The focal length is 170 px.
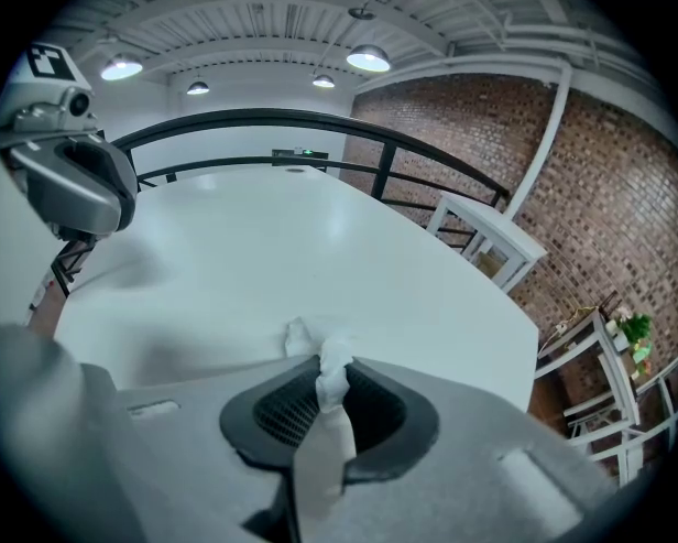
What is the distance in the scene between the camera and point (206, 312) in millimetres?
118

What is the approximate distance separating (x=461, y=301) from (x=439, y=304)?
42 mm

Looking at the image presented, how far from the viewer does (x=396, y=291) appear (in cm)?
17.7

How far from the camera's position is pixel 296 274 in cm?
16.9

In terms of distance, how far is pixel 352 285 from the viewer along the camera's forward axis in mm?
172

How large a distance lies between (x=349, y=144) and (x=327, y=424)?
18.524 ft

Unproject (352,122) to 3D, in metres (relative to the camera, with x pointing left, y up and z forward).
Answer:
(-0.067, 0.686, 0.623)

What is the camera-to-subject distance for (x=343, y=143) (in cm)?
437.6

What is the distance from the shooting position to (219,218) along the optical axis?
0.737 ft

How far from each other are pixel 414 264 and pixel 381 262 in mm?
52

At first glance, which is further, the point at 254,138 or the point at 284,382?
the point at 254,138

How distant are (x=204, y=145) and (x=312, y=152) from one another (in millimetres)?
2943

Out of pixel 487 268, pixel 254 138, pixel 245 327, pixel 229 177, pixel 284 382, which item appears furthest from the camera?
pixel 254 138

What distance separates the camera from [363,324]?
14.1 centimetres

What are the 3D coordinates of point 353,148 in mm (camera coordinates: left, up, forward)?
(-426, 3432, 4040)

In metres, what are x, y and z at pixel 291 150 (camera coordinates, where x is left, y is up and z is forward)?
(1.331, 3.421, 4.015)

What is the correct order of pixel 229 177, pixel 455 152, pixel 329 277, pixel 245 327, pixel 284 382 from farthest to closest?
pixel 455 152 → pixel 229 177 → pixel 329 277 → pixel 245 327 → pixel 284 382

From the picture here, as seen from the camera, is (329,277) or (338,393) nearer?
(338,393)

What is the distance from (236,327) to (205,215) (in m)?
0.229

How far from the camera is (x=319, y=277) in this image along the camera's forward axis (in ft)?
0.567

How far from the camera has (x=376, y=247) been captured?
0.768ft

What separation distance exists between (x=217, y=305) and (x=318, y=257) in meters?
0.118

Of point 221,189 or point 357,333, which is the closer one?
point 357,333
